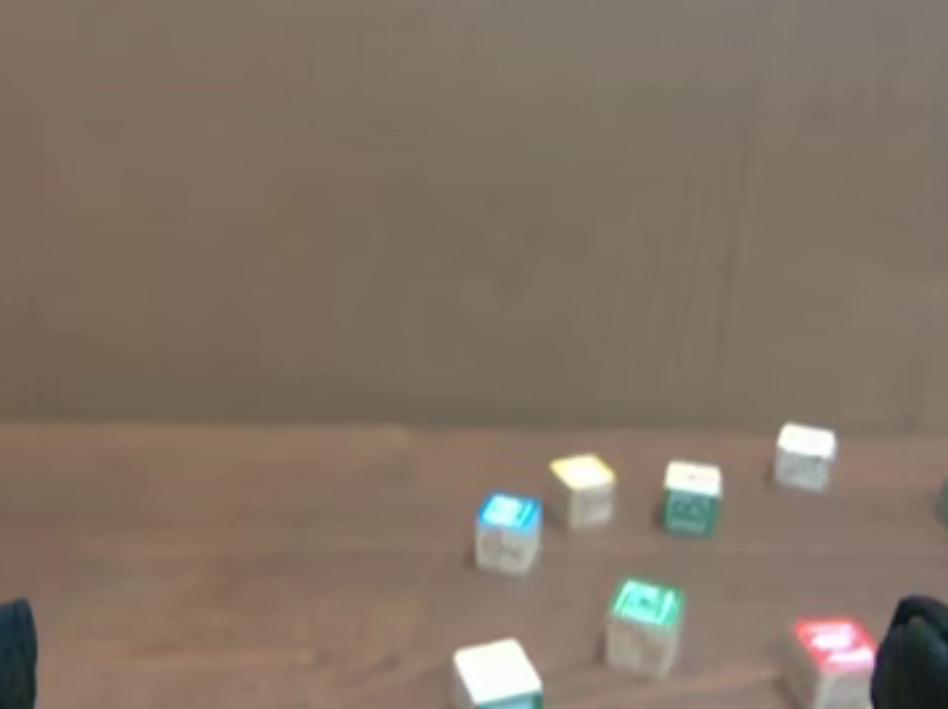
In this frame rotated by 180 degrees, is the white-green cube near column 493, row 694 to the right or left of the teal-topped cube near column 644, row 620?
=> right
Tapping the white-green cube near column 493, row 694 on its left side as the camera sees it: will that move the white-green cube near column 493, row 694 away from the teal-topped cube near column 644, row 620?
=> no
